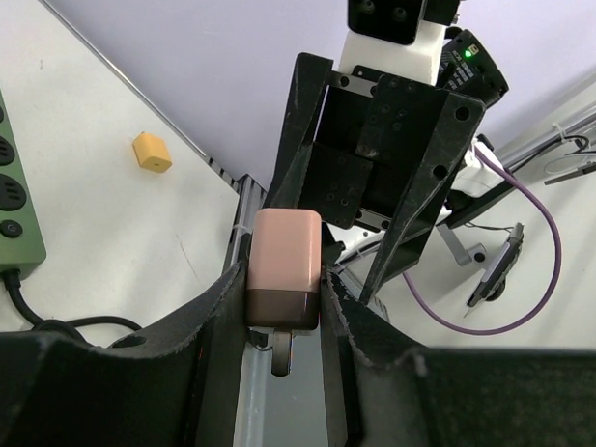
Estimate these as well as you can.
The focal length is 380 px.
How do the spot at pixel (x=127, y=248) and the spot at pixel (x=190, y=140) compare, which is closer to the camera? spot at pixel (x=127, y=248)
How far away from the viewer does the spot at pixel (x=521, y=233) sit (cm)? 68.5
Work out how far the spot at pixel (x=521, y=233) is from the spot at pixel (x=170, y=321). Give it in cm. 74.2
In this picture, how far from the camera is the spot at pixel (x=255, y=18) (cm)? 62.2
